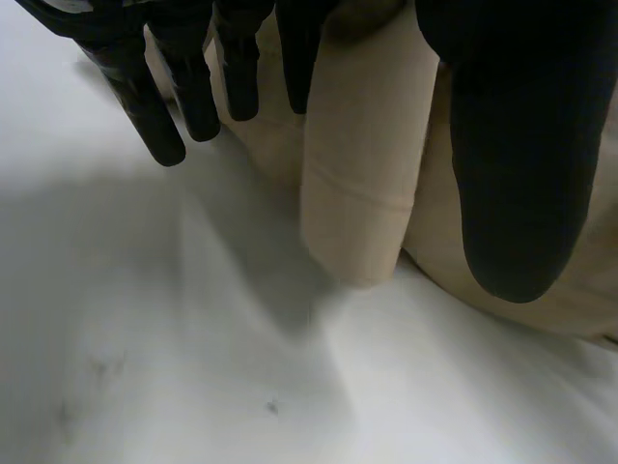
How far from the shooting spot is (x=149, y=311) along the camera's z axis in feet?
0.864

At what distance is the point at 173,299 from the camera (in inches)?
10.77

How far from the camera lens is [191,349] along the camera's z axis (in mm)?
259

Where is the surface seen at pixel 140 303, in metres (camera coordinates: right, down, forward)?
(-0.118, 0.047, 0.264)

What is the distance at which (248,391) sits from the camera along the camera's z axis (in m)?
0.258

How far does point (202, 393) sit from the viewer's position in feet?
0.811

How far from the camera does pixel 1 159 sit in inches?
11.21

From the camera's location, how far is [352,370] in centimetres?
29.2

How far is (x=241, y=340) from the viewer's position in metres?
0.274

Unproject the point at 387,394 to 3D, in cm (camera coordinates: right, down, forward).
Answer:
(6.0, 12.3, 29.1)

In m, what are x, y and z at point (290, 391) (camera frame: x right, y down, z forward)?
(-0.014, 0.111, 0.267)

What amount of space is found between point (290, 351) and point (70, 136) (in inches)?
9.98

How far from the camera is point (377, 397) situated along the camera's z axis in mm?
287
